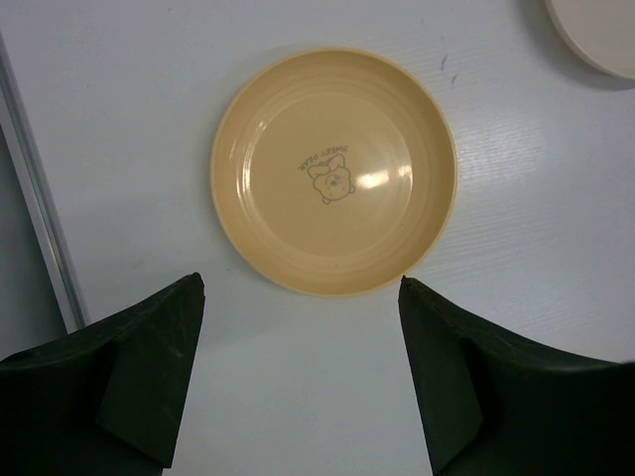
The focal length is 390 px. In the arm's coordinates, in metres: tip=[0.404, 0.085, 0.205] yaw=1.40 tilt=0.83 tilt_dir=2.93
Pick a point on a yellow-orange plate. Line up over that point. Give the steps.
Yellow-orange plate: pixel (334, 172)
Where the gripper would land: (303, 251)
Gap right in the picture ≈ 0.027 m
Gap up in the picture ≈ 0.067 m
Picture right, in the arm's axes = (cos(yaw), sin(yaw)) = (cos(1.40), sin(1.40)) = (0.170, 0.985)
Picture up, in the arm's axes = (-sin(yaw), cos(yaw)) = (-0.985, 0.170)
Move = gap right × picture right + gap up × picture up = 0.027 × (0.170, 0.985) + 0.067 × (-0.985, 0.170) = (-0.061, 0.038) m
Target = tip + move = (0.404, 0.085) + (-0.061, 0.038) = (0.343, 0.123) m
Length of the move = √((-0.061)² + 0.038²) = 0.072 m
Already lined up (within 0.02 m)? 0.072 ≥ 0.02, so no
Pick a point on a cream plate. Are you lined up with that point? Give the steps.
Cream plate: pixel (595, 30)
Where the gripper would land: (303, 251)
Gap right in the picture ≈ 0.257 m
Gap up in the picture ≈ 0.188 m
Picture right, in the arm's axes = (cos(yaw), sin(yaw)) = (cos(1.40), sin(1.40)) = (0.170, 0.985)
Picture up, in the arm's axes = (-sin(yaw), cos(yaw)) = (-0.985, 0.170)
Move = gap right × picture right + gap up × picture up = 0.257 × (0.170, 0.985) + 0.188 × (-0.985, 0.170) = (-0.141, 0.285) m
Target = tip + move = (0.404, 0.085) + (-0.141, 0.285) = (0.263, 0.370) m
Length of the move = √((-0.141)² + 0.285²) = 0.318 m
Lined up (within 0.02 m)? 0.318 ≥ 0.02, so no
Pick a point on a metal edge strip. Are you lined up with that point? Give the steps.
Metal edge strip: pixel (40, 198)
Where the gripper would land: (303, 251)
Gap right in the picture ≈ -0.220 m
Gap up in the picture ≈ 0.046 m
Picture right, in the arm's axes = (cos(yaw), sin(yaw)) = (cos(1.40), sin(1.40)) = (0.170, 0.985)
Picture up, in the arm's axes = (-sin(yaw), cos(yaw)) = (-0.985, 0.170)
Move = gap right × picture right + gap up × picture up = -0.220 × (0.170, 0.985) + 0.046 × (-0.985, 0.170) = (-0.083, -0.209) m
Target = tip + move = (0.404, 0.085) + (-0.083, -0.209) = (0.321, -0.124) m
Length of the move = √((-0.083)² + (-0.209)²) = 0.225 m
Lined up (within 0.02 m)? 0.225 ≥ 0.02, so no
